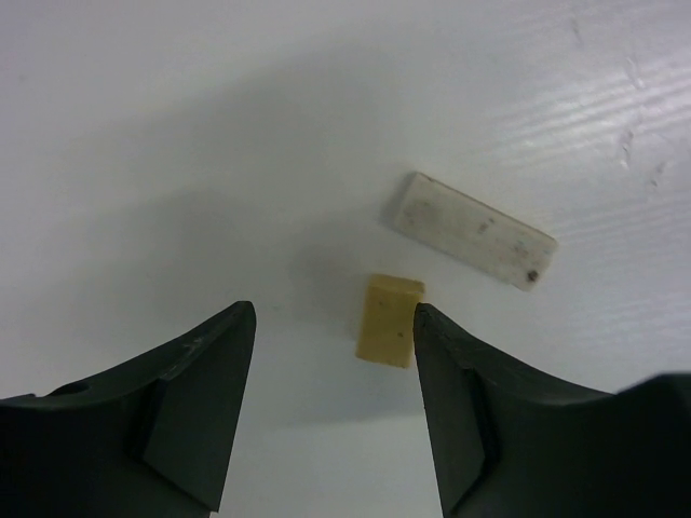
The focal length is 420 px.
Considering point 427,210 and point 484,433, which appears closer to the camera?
point 484,433

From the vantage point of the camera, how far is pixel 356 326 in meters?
0.17

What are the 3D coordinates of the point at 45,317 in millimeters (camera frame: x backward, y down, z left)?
(-204, 26, 148)

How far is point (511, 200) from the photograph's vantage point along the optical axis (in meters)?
0.15

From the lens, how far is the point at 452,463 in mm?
97

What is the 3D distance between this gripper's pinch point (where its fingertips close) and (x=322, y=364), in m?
0.04

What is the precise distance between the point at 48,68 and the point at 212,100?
0.231 feet

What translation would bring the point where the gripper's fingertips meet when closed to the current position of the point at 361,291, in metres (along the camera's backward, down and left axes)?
(-0.018, -0.006, -0.011)

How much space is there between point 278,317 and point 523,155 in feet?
0.37

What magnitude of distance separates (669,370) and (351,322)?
0.12 meters

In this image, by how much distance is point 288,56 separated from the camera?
0.15m

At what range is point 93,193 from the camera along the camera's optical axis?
0.583ft

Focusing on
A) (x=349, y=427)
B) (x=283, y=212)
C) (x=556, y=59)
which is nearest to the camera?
(x=556, y=59)

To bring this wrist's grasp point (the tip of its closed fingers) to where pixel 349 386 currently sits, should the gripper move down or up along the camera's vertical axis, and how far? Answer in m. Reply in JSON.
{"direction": "down", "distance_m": 0.036}

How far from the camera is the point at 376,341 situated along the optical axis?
0.16m

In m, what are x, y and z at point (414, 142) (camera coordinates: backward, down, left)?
(-0.147, -0.042, -0.023)

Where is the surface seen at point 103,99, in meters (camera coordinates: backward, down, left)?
(-0.164, -0.065, 0.097)

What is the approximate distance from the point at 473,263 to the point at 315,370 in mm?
82

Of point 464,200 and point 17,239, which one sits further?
point 17,239

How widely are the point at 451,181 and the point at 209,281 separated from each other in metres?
0.11

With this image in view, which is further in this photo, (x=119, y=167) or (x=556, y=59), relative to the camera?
(x=119, y=167)

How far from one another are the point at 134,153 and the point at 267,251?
0.07m

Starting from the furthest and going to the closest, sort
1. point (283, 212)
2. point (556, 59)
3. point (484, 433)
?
point (283, 212) > point (556, 59) > point (484, 433)

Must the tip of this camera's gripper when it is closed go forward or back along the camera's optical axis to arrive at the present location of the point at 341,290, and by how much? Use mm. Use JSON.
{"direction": "forward", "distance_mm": 19}

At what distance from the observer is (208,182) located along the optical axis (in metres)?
0.17

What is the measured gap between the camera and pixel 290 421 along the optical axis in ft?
0.63

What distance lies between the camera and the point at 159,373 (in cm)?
8.4
